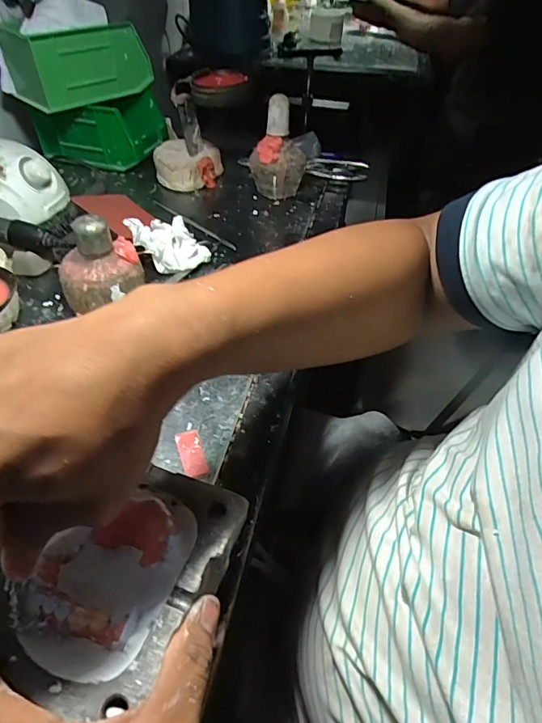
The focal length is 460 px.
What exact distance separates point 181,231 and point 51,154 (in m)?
0.34

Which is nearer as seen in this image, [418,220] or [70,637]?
[70,637]

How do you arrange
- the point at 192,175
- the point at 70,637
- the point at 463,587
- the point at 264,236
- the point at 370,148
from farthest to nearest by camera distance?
the point at 370,148, the point at 192,175, the point at 264,236, the point at 463,587, the point at 70,637

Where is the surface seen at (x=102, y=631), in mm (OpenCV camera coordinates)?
(-82, 132, 224)

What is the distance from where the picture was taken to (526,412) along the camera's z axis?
0.812 ft

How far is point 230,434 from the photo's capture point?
0.36 meters

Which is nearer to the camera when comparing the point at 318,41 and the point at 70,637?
the point at 70,637

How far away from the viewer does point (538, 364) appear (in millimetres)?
255

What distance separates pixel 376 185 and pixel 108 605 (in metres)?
1.00

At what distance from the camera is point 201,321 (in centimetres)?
22.2

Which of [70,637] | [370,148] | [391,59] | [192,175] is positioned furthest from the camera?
[370,148]

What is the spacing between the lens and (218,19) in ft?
3.32

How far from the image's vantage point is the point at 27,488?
0.18 m

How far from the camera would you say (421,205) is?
1.61 meters

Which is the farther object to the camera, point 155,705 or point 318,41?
point 318,41

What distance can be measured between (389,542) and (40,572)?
0.21m

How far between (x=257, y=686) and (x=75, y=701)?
0.20 m

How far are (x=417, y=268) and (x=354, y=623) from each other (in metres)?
0.24

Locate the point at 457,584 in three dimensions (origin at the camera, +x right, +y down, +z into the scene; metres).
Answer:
(0.107, 0.128, 0.265)

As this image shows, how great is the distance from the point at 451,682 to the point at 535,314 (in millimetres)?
215

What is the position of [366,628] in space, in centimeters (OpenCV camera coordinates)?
(6.1, 16.9, 29.0)

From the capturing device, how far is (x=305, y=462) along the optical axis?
503mm

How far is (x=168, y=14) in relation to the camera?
3.445 ft
